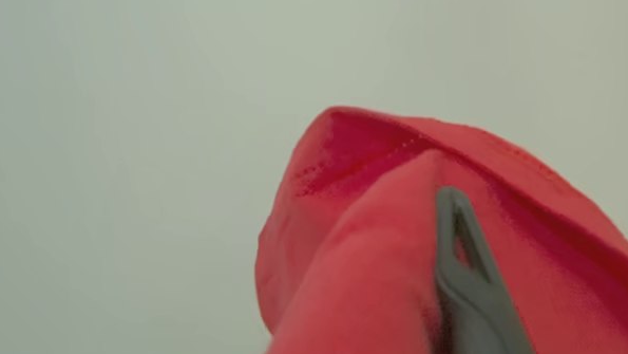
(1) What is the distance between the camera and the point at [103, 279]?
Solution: Approx. 18.5 inches.
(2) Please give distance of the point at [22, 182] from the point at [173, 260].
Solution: Approx. 5.2 inches.
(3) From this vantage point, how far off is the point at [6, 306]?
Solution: Approx. 17.5 inches.
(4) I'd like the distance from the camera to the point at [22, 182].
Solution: Approx. 17.3 inches.
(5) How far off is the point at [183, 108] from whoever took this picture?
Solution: Approx. 18.6 inches.
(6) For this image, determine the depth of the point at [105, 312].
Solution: Approx. 18.6 inches.
